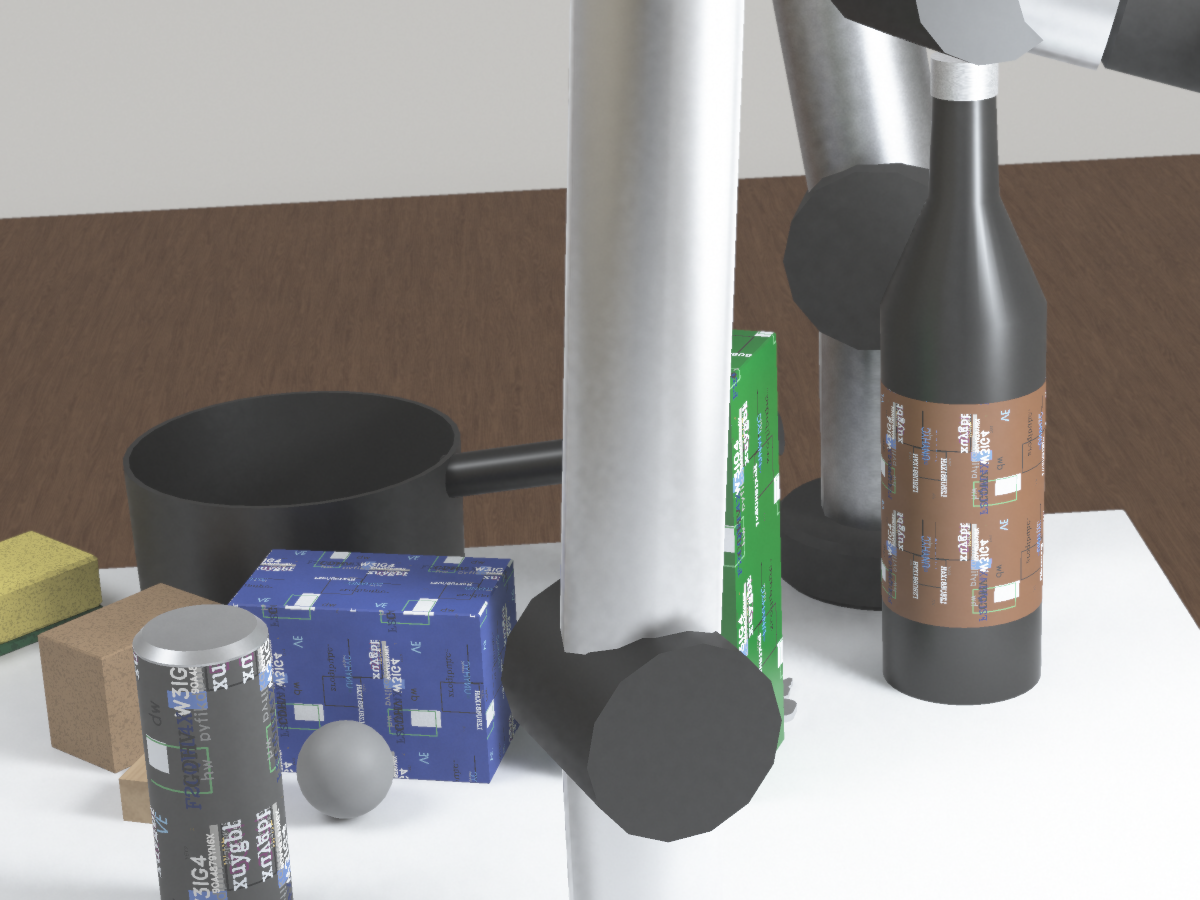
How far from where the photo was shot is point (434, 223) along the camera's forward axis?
18.545 ft

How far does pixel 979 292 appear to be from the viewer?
120.7 cm

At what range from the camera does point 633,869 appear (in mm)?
962

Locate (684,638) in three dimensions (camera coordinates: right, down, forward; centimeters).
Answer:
(2.9, 6.5, 92.9)

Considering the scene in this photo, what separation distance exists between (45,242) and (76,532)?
1686 millimetres

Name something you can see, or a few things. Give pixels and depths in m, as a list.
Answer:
- box [391, 654]: 1.202 m

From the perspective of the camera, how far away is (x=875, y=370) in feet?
4.45

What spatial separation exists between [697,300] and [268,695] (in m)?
0.28

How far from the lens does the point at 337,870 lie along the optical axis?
1.15m

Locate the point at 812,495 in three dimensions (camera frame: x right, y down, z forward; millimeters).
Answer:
(113, 24, 1436)

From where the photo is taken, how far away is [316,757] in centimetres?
117.2

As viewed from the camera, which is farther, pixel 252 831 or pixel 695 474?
pixel 252 831

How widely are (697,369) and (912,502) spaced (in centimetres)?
36.3

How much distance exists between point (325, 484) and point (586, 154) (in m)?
0.60

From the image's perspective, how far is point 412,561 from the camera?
49.10 inches

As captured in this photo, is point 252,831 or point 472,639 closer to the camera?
point 252,831

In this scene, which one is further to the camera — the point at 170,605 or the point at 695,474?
the point at 170,605

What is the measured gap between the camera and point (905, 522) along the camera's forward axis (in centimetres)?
125.3
